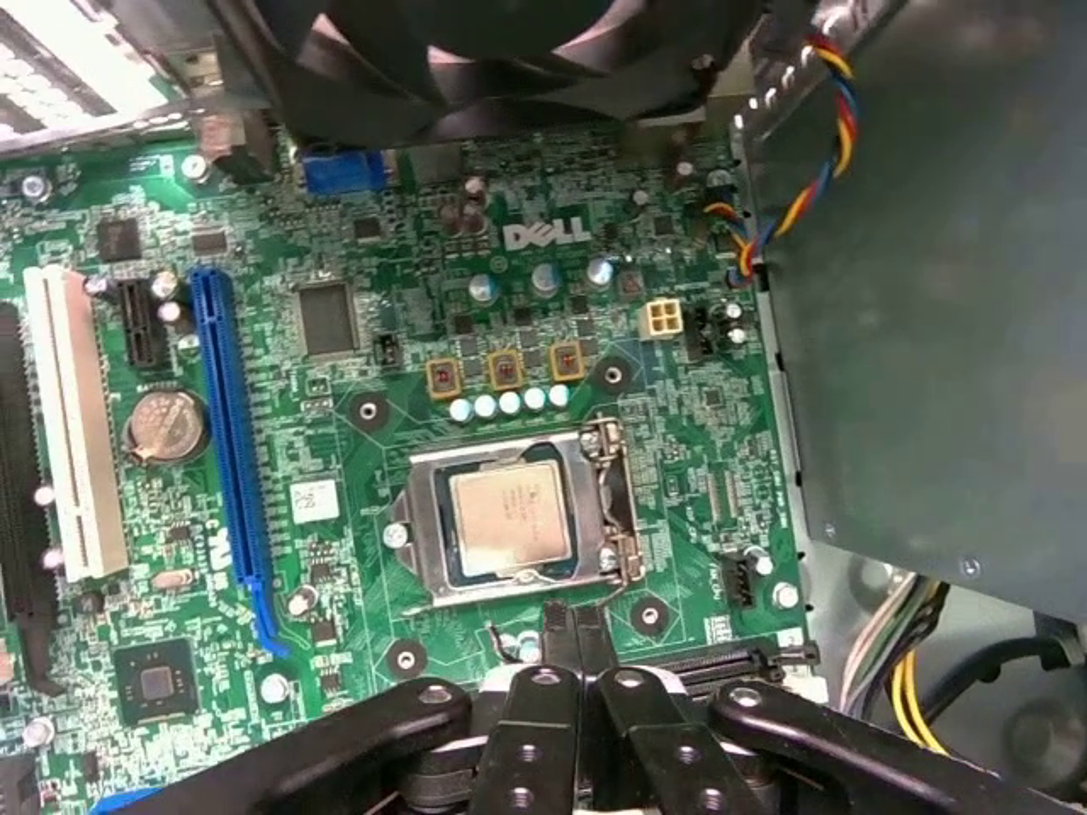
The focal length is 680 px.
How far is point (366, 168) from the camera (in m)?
0.195
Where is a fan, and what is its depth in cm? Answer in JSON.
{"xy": [352, 72], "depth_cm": 13.8}
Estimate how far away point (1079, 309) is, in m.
0.111
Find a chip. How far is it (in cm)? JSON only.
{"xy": [326, 306], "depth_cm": 20.1}
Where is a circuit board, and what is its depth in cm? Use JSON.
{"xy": [444, 318], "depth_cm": 20.5}
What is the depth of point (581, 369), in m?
0.200
